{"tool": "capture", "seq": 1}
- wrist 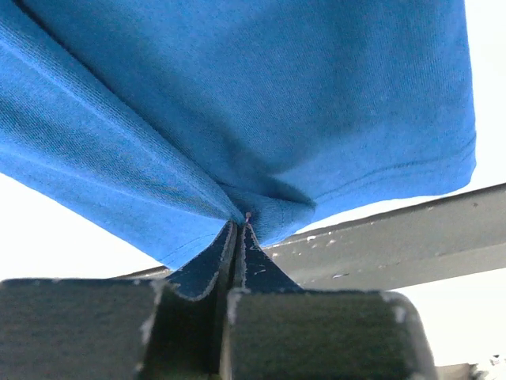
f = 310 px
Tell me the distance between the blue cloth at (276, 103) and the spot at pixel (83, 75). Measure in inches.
approximately 3.0 in

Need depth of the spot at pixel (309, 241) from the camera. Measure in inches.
approximately 8.7 in

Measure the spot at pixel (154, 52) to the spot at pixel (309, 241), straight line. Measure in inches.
approximately 6.2 in

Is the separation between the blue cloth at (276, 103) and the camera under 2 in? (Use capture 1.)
no

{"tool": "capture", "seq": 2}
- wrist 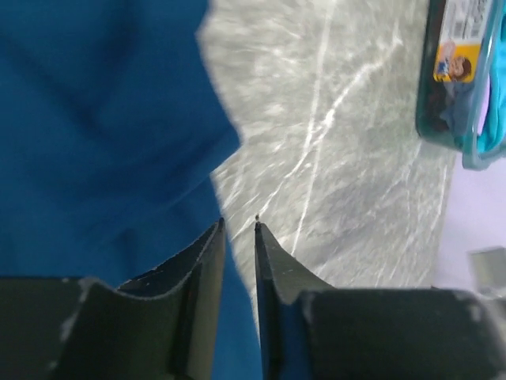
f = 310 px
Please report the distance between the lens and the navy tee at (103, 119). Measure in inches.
approximately 7.3 in

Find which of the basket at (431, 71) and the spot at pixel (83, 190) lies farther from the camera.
the basket at (431, 71)

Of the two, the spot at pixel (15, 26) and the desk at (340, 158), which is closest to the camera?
the spot at pixel (15, 26)

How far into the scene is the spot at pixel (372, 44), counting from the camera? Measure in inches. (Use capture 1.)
approximately 4.4 in

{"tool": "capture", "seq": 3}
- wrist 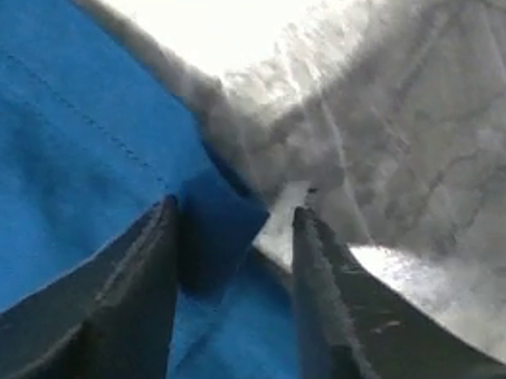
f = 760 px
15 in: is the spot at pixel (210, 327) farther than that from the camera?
no

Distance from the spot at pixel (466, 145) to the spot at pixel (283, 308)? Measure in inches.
approximately 2.1 in

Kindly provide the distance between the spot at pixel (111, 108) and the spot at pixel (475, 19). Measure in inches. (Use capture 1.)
approximately 5.6 in

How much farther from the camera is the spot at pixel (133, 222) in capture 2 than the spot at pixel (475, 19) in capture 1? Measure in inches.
4.0 in

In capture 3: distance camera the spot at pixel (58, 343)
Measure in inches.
approximately 3.1 in

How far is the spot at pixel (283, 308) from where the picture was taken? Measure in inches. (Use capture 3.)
approximately 6.3 in

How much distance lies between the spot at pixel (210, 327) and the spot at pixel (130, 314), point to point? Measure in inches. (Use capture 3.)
approximately 2.7 in

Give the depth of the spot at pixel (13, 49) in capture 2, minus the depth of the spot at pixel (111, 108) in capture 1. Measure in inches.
1.1 in

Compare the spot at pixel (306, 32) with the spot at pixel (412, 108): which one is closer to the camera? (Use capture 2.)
the spot at pixel (306, 32)

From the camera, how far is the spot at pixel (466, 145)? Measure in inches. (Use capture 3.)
approximately 5.3 in

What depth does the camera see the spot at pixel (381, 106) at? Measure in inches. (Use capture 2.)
approximately 14.9 in

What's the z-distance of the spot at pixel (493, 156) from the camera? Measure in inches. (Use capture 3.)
approximately 5.2 in

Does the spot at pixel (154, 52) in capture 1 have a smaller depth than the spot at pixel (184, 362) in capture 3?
yes

